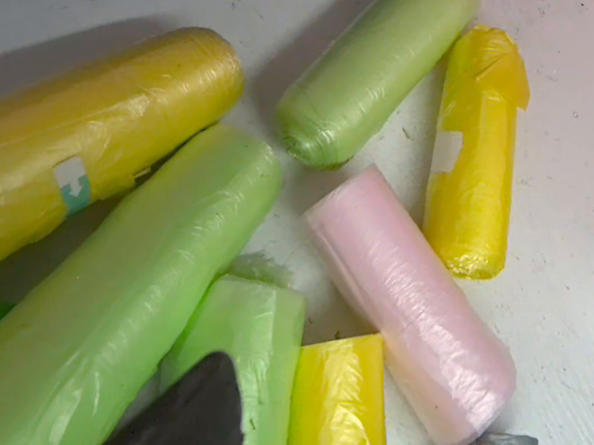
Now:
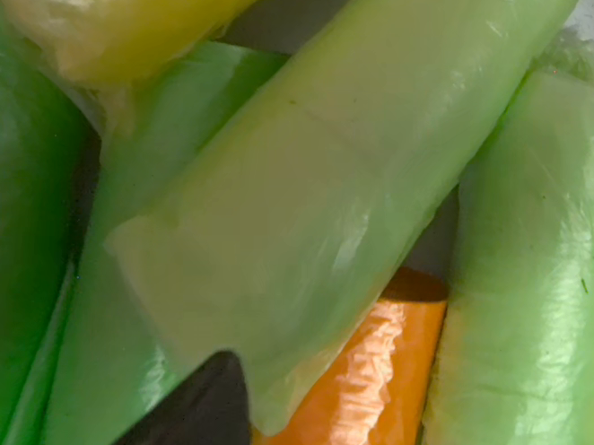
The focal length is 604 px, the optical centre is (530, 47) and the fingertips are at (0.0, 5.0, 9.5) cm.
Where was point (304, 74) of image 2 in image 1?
[34, 305]
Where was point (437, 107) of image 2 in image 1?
[140, 313]
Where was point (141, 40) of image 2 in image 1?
out of view
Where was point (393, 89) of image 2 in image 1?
[106, 305]
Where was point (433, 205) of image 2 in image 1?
[137, 385]
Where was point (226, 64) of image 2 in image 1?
out of view
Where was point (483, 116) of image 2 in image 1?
[177, 316]
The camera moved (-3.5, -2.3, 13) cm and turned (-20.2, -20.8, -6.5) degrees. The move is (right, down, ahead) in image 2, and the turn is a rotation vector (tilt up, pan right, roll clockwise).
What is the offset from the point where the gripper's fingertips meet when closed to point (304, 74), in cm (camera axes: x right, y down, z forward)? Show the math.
In image 1: (34, 305)
Lens distortion: small, but non-square pixels can throw off triangulation
Estimated depth ≈ 14.4 cm
Right of the camera = (x - centre x) × depth / focal length = (304 - 530) × 14.4 / 604 = -5.4 cm
Down from the camera = (y - centre y) × depth / focal length = (74 - 47) × 14.4 / 604 = 0.6 cm
Offset = (right, down, depth) - fingertips = (-5.4, 0.6, 14.4) - (0.0, 5.0, 9.5) = (-5.4, -4.4, 4.9) cm
Between the fingers? no
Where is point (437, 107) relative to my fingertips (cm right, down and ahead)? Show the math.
In image 1: (140, 313)
Lens distortion: small, but non-square pixels can throw off triangulation
Estimated depth ≈ 14.7 cm
Right of the camera = (x - centre x) × depth / focal length = (437 - 530) × 14.7 / 604 = -2.3 cm
Down from the camera = (y - centre y) × depth / focal length = (107 - 47) × 14.7 / 604 = 1.5 cm
Offset = (right, down, depth) - fingertips = (-2.3, 1.5, 14.7) - (0.0, 5.0, 9.5) = (-2.3, -3.5, 5.2) cm
Between the fingers? no
